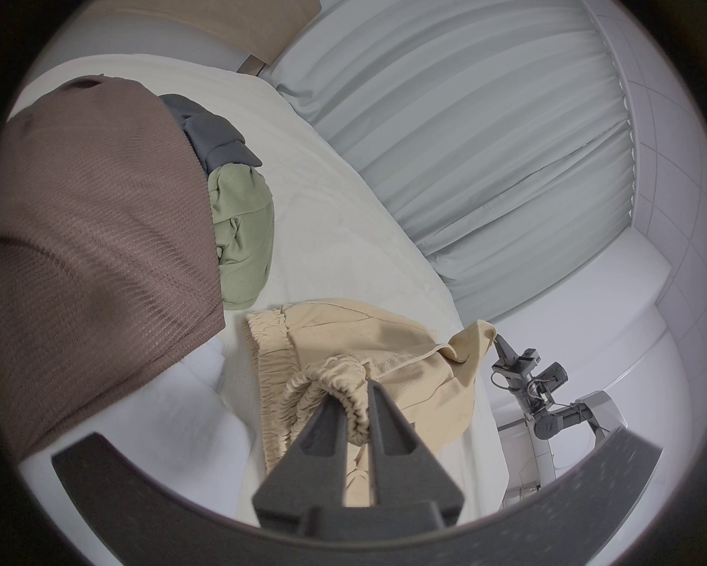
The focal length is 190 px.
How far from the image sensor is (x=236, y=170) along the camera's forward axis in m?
0.136

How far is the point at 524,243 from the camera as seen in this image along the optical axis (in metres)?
1.195

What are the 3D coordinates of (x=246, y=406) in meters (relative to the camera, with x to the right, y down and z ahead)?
(-0.069, 0.080, 0.101)

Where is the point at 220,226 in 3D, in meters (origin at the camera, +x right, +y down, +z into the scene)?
(-0.095, -0.041, 0.118)

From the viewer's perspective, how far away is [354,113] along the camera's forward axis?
764 mm

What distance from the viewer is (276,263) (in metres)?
0.189

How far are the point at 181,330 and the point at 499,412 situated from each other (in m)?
2.770

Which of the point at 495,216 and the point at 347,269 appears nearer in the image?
the point at 347,269

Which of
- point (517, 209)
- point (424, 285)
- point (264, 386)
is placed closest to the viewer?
point (264, 386)

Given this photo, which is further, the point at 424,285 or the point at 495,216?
the point at 495,216

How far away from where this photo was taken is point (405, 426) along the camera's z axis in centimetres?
5.6

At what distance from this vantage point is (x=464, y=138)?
79.0 centimetres

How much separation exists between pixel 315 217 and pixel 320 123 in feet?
2.821

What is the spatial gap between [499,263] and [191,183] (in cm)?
182.4

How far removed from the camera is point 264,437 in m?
0.094

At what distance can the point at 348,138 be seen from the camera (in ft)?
2.792

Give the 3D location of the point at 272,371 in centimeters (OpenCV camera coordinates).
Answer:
(-5.1, 5.6, 11.0)

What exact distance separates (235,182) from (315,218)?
17.4 centimetres

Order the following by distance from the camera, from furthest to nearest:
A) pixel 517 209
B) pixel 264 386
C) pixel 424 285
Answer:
pixel 517 209, pixel 424 285, pixel 264 386

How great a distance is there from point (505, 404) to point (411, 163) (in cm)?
249.9

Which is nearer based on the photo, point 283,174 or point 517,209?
point 283,174

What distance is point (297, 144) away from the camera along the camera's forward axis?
0.429 metres

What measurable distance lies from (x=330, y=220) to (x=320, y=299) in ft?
0.636
